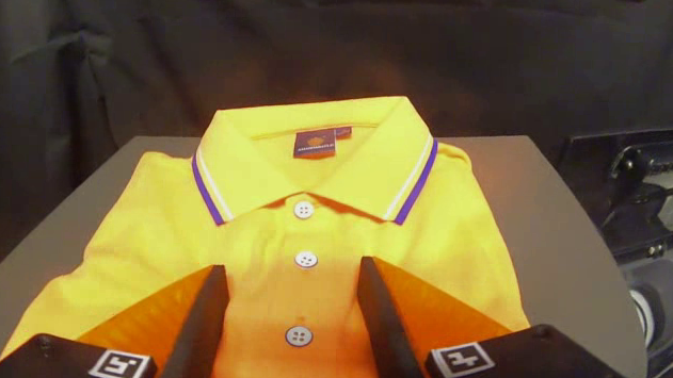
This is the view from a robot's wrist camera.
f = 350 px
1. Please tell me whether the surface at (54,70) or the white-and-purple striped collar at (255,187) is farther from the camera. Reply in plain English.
The surface at (54,70) lies farther out.
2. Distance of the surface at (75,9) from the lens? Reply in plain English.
Depth: 53.1 cm.
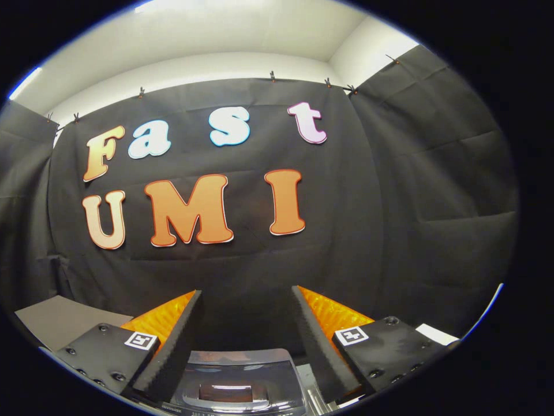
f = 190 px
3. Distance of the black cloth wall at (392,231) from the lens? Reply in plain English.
Depth: 84.9 cm.
